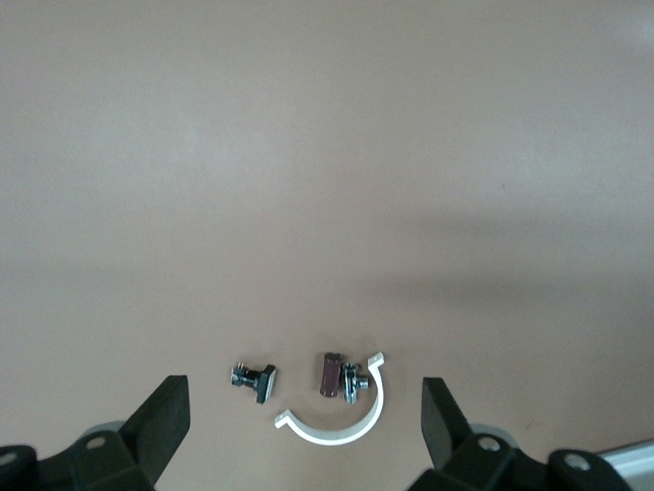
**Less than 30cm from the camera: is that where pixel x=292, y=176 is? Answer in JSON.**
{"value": false}

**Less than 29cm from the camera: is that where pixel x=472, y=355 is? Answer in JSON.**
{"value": false}

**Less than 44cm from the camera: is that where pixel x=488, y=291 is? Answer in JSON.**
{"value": false}

